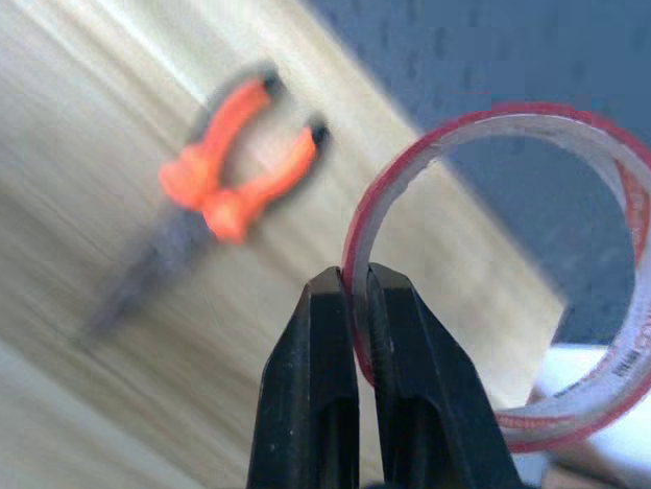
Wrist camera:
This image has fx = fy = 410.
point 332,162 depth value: 251 mm.
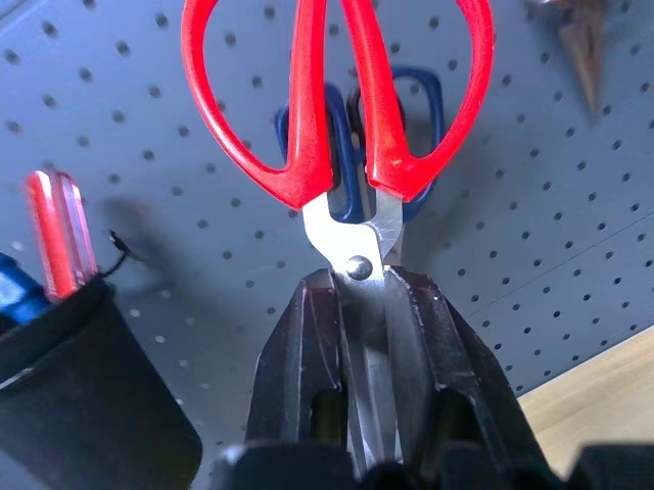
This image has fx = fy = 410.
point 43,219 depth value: 190 mm.
